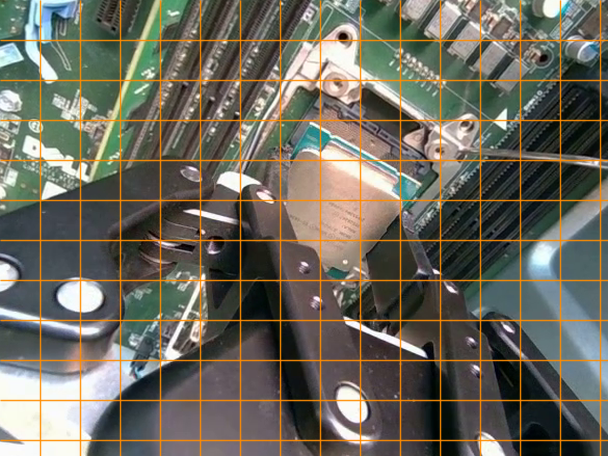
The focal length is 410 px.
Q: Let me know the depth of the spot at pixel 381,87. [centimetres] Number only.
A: 14.1
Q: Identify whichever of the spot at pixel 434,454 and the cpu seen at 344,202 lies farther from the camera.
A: cpu seen at 344,202
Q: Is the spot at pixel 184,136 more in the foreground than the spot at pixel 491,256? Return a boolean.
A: true
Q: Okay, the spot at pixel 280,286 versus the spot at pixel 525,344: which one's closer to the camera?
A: spot at pixel 280,286
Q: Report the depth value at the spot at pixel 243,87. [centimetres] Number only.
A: 14.5
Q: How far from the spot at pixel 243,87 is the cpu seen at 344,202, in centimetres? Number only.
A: 5.4
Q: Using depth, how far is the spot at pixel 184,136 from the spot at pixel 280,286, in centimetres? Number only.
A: 9.7
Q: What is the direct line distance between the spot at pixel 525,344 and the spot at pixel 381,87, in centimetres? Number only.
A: 9.2
